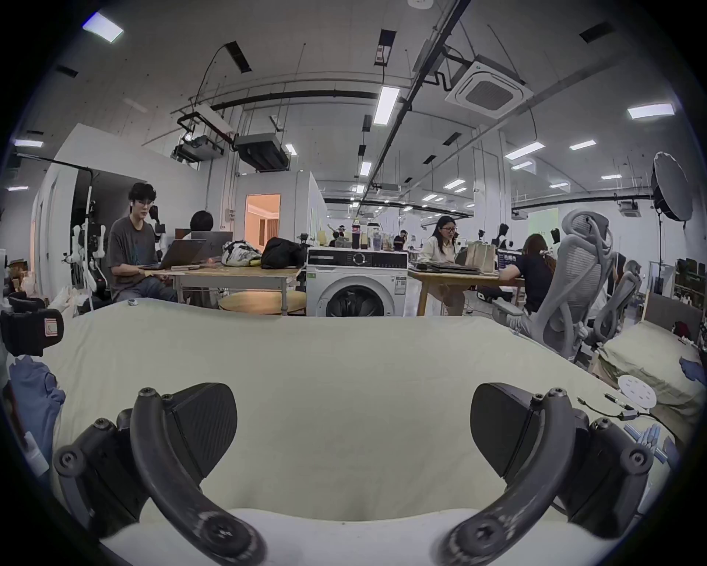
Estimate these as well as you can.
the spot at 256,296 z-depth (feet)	5.3
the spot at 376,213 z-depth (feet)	24.7
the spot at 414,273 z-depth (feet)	3.9
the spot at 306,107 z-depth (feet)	14.8
